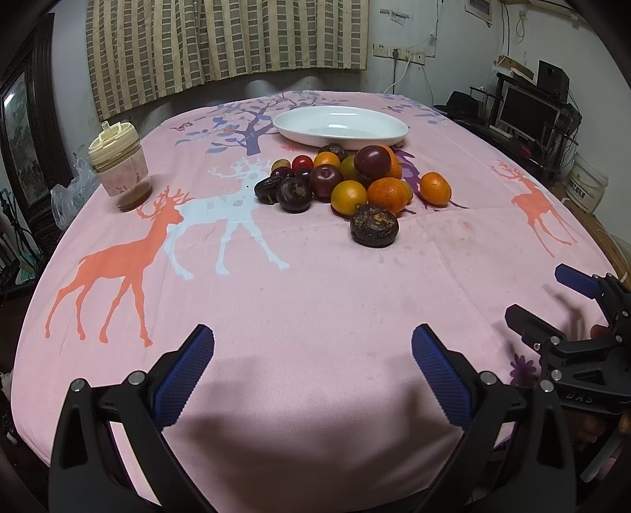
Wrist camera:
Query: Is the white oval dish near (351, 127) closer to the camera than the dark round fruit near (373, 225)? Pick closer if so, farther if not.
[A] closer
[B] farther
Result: [B]
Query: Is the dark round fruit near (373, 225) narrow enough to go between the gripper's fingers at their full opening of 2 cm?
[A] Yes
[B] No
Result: [B]
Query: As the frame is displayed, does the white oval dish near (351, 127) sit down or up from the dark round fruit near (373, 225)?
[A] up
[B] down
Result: [A]
